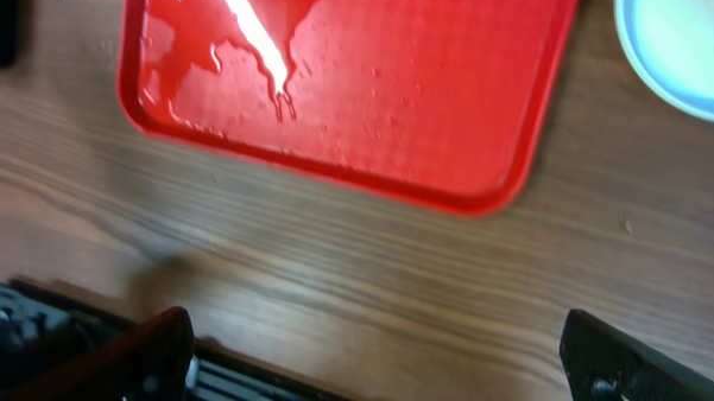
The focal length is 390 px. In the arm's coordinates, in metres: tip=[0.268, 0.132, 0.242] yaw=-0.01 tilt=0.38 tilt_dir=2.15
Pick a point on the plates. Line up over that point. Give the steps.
Plates: at (696, 39)
Going straight down, the gripper lands at: (440, 192)
Gap right in the picture ≈ 0.184 m
Gap up in the picture ≈ 0.120 m
Picture right, in the arm's axes = (cos(yaw), sin(yaw)) = (cos(-0.01), sin(-0.01)) = (1.000, -0.010)
Picture up, in the arm's axes = (-sin(yaw), cos(yaw)) = (0.010, 1.000)
Move = gap right * picture right + gap up * picture up = 0.184 * (1.000, -0.010) + 0.120 * (0.010, 1.000) = (0.185, 0.118) m
New position = tip + move = (0.268, 0.132) + (0.185, 0.118) = (0.453, 0.250) m
Length of the move = sqrt(0.185^2 + 0.118^2) = 0.219 m
Lined up to begin with (within 0.02 m)? 0.219 >= 0.02, so no
